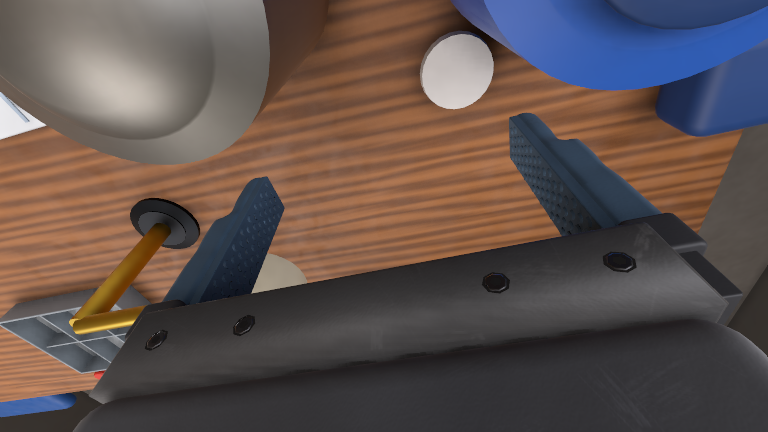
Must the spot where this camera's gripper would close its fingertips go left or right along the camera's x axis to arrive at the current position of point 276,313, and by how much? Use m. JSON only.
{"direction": "left", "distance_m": 0.023}

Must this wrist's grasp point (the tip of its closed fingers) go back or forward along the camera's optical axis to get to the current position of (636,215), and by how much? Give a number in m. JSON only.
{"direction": "back", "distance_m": 0.073}

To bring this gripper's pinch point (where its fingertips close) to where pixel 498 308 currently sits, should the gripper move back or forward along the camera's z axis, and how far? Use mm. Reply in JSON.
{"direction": "back", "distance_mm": 96}

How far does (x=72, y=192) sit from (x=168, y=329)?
23.00 inches

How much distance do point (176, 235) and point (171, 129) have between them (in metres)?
0.41

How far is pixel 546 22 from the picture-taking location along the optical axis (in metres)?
0.19

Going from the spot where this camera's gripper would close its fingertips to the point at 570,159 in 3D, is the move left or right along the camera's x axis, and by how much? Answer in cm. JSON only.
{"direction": "right", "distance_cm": 5.7}

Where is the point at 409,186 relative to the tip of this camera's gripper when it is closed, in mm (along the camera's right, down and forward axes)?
(36, -20, 323)

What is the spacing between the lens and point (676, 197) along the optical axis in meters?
0.49

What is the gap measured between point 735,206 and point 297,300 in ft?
6.49

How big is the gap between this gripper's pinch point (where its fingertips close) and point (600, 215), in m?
0.09

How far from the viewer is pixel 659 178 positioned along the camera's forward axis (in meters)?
0.47

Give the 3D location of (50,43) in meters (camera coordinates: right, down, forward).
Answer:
(-0.138, -0.072, 0.135)

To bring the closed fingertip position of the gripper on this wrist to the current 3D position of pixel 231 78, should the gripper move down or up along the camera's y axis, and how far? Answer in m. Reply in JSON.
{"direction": "up", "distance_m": 0.046}

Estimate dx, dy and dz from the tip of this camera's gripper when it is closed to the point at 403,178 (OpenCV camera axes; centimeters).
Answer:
(2.7, -3.1, 31.4)

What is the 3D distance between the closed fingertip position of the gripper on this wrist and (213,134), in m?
0.11

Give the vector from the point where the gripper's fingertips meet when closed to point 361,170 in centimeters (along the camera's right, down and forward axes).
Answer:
(-3.3, -4.1, 30.6)

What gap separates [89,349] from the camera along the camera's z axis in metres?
0.73

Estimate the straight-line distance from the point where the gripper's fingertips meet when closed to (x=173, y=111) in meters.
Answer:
0.11

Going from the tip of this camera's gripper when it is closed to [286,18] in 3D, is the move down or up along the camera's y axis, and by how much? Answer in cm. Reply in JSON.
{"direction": "up", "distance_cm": 9.1}
